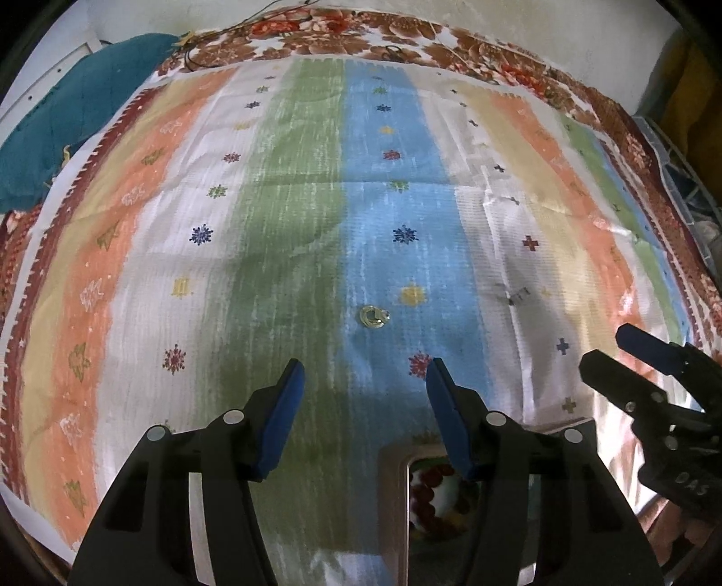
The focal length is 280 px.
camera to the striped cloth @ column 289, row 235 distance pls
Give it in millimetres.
231

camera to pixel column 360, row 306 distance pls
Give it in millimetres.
211

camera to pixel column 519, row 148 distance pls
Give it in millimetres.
342

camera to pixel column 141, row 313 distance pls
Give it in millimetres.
177

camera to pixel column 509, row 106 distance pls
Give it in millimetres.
422

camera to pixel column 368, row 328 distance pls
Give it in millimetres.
205

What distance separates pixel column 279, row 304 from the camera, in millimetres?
201

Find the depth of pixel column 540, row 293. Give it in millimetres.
233

